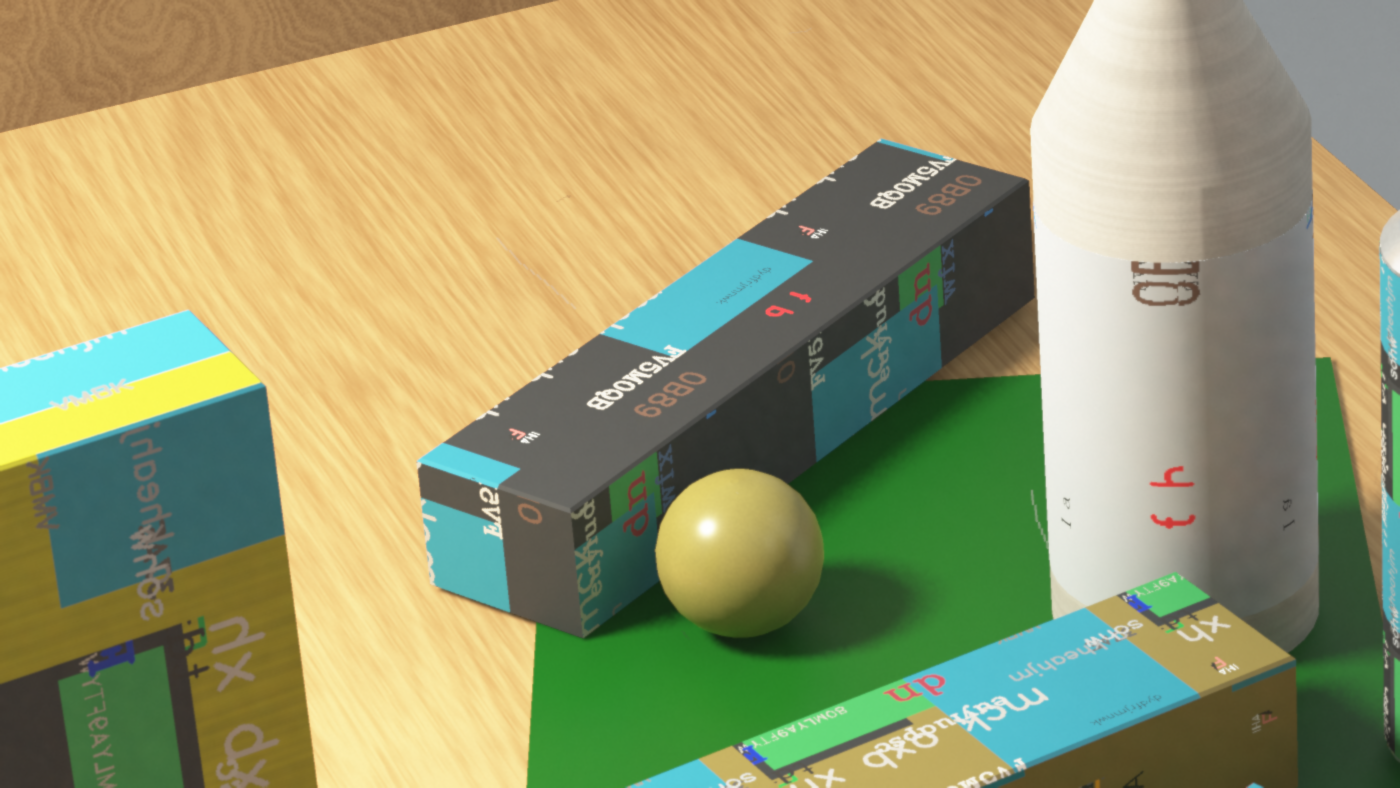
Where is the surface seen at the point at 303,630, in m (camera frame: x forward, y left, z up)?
(1.291, 0.096, -0.057)

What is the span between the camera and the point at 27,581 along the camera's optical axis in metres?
1.045

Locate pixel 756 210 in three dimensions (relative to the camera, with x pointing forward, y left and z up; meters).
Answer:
(1.462, -0.015, 0.050)

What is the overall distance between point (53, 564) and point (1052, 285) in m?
0.270

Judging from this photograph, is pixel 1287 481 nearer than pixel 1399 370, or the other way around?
pixel 1399 370

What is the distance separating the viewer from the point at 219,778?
1.087 m

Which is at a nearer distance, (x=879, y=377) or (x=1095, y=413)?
(x=1095, y=413)

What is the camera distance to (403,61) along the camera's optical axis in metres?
1.557

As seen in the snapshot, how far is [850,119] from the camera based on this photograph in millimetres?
1505

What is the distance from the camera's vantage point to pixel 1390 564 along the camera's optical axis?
3.863 feet

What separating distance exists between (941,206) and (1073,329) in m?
0.172

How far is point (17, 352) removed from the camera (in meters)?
1.422

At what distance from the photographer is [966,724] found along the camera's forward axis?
1168 millimetres

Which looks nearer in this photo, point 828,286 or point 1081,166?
point 1081,166

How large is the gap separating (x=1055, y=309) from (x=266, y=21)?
0.480 meters

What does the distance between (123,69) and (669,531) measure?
42.1 cm

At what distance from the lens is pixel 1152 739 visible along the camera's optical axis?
117.0cm

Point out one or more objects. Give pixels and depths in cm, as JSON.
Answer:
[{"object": "box", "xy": [725, 380], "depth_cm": 130.5}]
